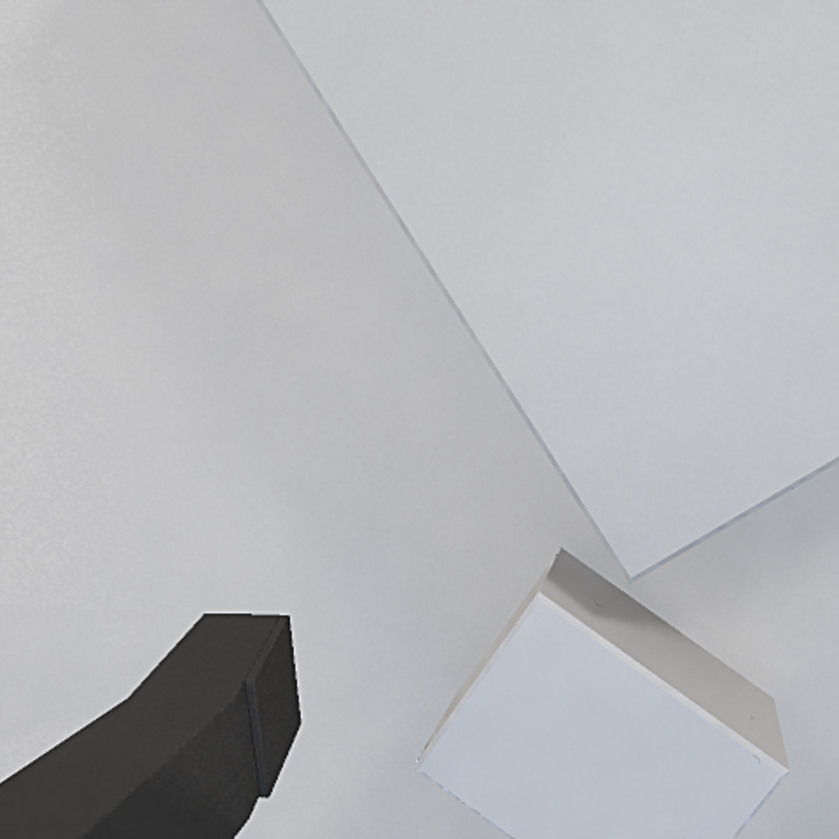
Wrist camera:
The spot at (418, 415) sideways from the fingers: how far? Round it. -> 3 cm left
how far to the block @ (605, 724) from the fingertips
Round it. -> 1 cm
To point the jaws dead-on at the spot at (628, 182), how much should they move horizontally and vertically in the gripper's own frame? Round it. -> 0 cm left, 6 cm up
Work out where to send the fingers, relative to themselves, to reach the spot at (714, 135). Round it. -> 1 cm right, 7 cm up, 1 cm forward
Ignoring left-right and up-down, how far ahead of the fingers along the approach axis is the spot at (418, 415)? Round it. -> 3 cm
